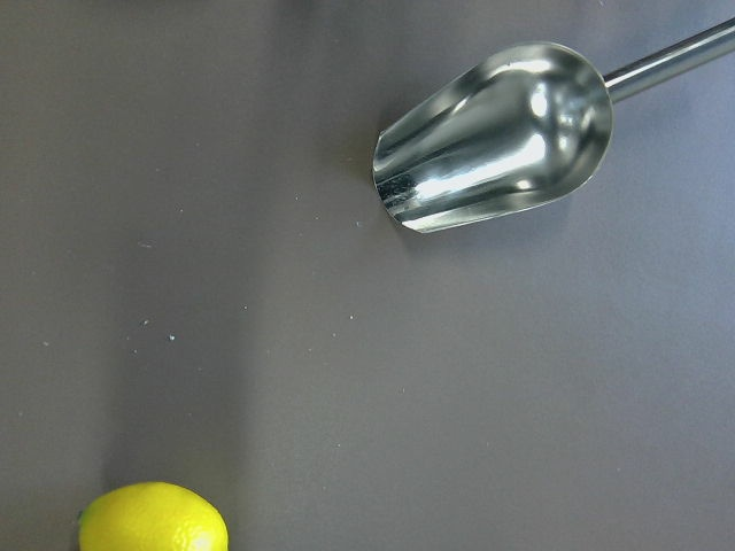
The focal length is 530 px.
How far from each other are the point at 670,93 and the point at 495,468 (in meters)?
0.29

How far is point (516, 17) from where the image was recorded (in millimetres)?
359

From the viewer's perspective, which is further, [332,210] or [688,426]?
[688,426]

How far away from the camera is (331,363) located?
357 mm

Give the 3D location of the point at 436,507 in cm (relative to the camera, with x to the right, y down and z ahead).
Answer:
(4.7, 16.2, 36.6)

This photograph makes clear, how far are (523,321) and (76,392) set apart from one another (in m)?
0.30

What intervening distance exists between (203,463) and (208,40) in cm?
27.7

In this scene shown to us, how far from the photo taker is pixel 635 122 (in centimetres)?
36.7

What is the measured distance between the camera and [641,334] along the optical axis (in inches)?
14.68

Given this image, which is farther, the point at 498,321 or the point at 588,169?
the point at 498,321

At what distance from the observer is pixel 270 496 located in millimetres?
357

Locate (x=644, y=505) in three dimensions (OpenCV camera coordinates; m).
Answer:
(0.197, 0.166, 0.378)

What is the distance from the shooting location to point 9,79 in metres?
0.34

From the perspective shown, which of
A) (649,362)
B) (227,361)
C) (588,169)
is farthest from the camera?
(649,362)

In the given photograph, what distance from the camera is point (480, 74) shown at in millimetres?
324

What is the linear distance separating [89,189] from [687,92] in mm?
409

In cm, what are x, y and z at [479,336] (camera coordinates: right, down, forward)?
(7.6, 4.3, 36.4)

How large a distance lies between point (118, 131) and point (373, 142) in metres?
0.17

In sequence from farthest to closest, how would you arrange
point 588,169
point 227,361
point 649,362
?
point 649,362, point 227,361, point 588,169

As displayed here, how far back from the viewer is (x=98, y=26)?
1.109 feet

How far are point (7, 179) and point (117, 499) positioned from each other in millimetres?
213

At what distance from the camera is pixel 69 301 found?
0.34 m
